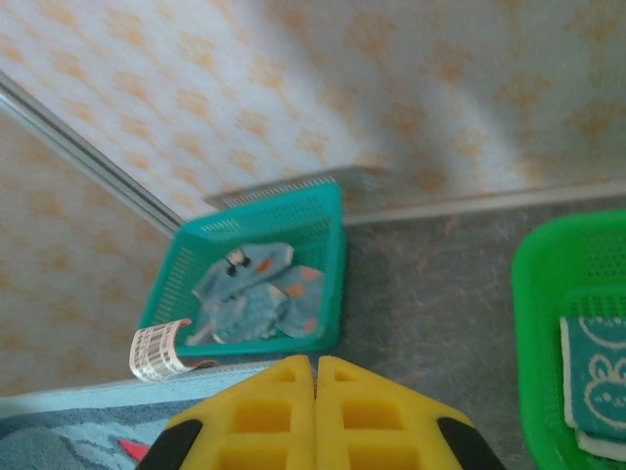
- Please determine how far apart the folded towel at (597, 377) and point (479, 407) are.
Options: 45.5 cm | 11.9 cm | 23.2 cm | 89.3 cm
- 11.9 cm
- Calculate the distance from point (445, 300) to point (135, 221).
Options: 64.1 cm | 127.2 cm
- 64.1 cm
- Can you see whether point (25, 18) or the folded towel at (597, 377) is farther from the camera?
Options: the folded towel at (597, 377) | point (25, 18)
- point (25, 18)
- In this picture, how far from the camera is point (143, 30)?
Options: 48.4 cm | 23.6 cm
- 48.4 cm
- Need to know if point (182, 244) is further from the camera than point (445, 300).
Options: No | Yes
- Yes
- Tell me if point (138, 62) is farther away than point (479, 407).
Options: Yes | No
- Yes
